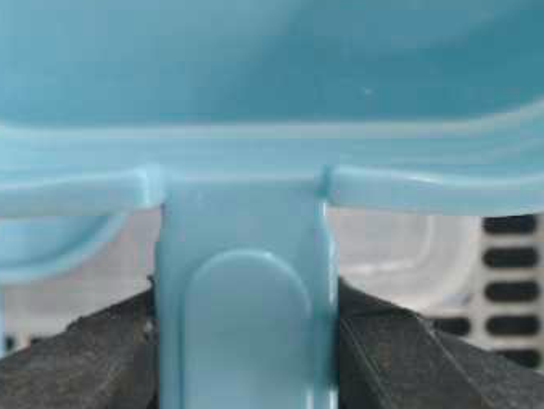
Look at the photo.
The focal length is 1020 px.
Say the depth of the spot at <515, 231>. [inches] Answer in JSON. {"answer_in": 16.3}
Say the depth of the spot at <401, 227>. [inches] Answer in JSON. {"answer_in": 13.4}
What's the depth of the spot at <511, 295> in this frame, in inches? Answer in JSON. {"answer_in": 16.4}
Quick one: the spot at <393, 245> nearer the lens than the spot at <480, 306>? Answer in JSON. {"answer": true}
Work out how far the spot at <15, 319> is from the camera's viewpoint. [inches] Answer in JSON. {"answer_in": 13.1}
What's the distance to the spot at <457, 239> from the camera position, in inches? Answer in JSON. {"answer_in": 13.5}
